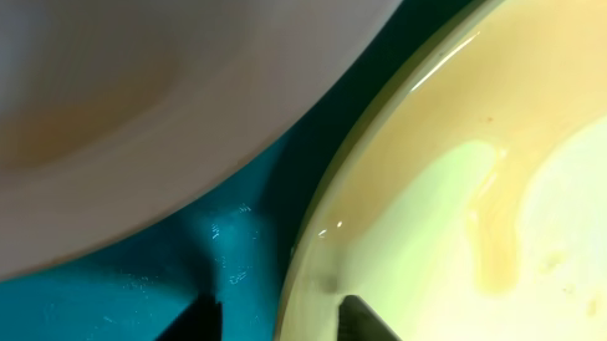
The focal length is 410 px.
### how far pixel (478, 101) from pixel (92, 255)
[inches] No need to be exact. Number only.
4

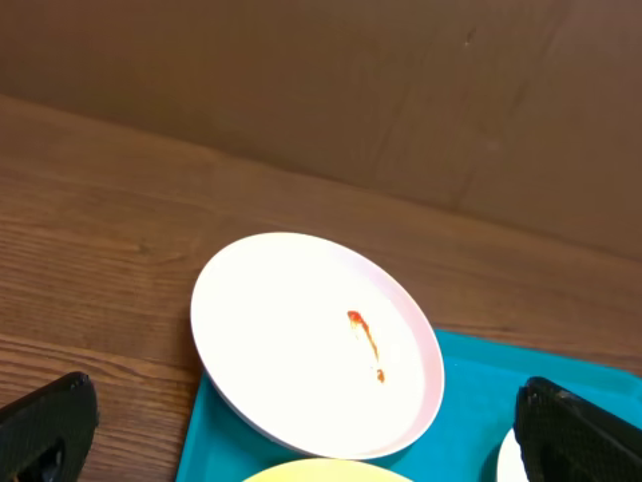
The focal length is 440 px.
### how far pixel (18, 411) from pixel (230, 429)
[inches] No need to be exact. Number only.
8

